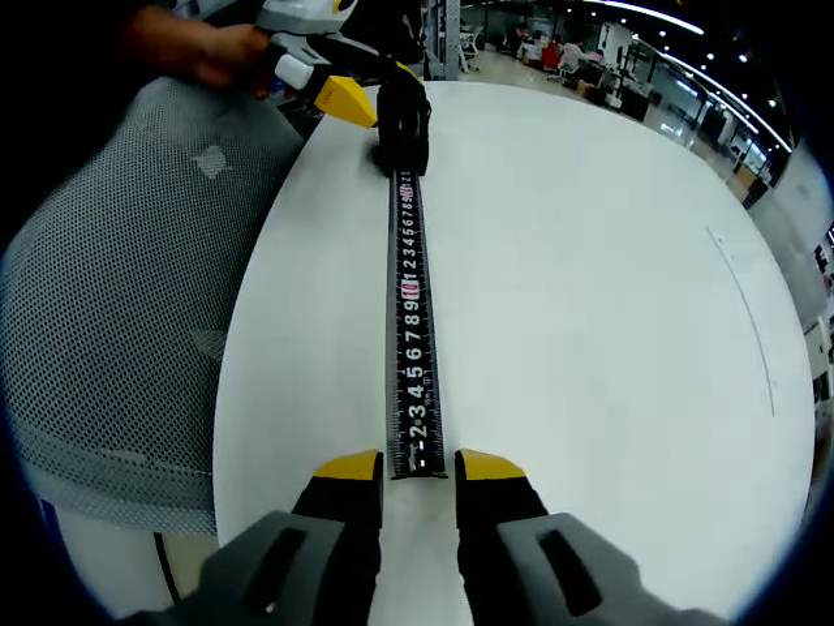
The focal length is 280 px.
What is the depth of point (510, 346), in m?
0.156
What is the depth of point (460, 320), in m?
0.164
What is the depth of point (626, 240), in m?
0.198
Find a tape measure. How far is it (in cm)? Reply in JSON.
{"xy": [415, 429], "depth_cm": 12.3}
